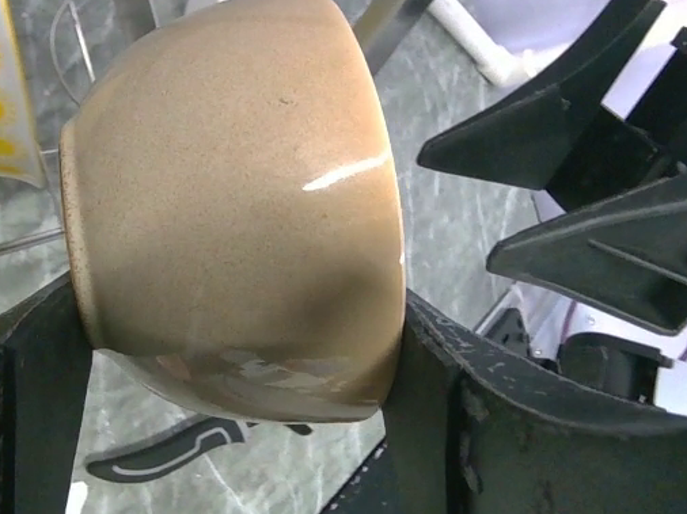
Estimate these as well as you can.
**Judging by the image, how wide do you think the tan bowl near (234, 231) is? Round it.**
0.06 metres

